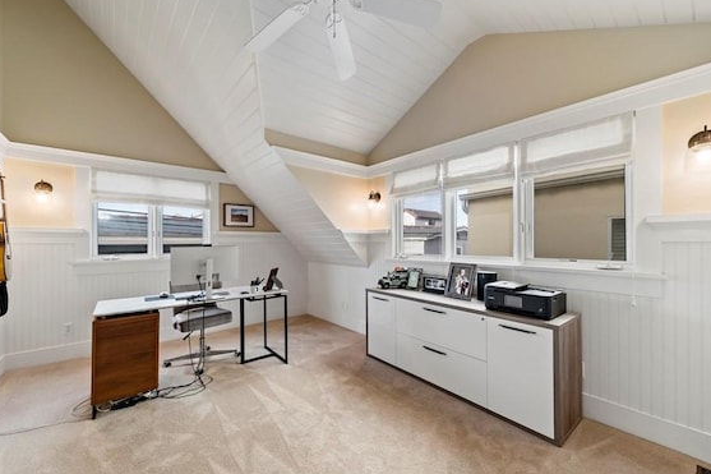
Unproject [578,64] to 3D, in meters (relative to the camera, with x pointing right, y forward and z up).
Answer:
(1.70, 2.35, 1.31)

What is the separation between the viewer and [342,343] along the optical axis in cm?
401

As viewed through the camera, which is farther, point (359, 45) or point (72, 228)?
point (72, 228)

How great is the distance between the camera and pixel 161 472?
183cm

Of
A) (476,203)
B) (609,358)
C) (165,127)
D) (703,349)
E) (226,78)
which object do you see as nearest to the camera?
(703,349)

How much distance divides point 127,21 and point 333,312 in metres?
4.17

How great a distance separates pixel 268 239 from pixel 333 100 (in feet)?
8.30

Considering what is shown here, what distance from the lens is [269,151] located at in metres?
3.37

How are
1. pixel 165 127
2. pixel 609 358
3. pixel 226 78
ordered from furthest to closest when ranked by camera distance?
pixel 165 127
pixel 226 78
pixel 609 358

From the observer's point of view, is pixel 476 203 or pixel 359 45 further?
pixel 476 203

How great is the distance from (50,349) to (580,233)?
5.30 m

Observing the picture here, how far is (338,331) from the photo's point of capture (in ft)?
14.8

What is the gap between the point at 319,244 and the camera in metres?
4.62

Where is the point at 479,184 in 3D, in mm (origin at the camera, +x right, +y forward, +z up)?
(1241, 3114, 521)

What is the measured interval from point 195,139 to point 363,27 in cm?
280

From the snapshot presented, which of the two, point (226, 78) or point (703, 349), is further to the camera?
point (226, 78)

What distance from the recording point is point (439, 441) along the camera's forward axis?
207 cm

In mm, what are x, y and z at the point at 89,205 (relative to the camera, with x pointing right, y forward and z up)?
(-3003, 3649, 361)

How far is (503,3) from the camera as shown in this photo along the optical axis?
233 cm

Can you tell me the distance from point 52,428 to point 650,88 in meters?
4.66

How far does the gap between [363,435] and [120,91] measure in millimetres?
4571

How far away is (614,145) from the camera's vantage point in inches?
86.6

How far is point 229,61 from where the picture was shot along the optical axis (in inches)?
102
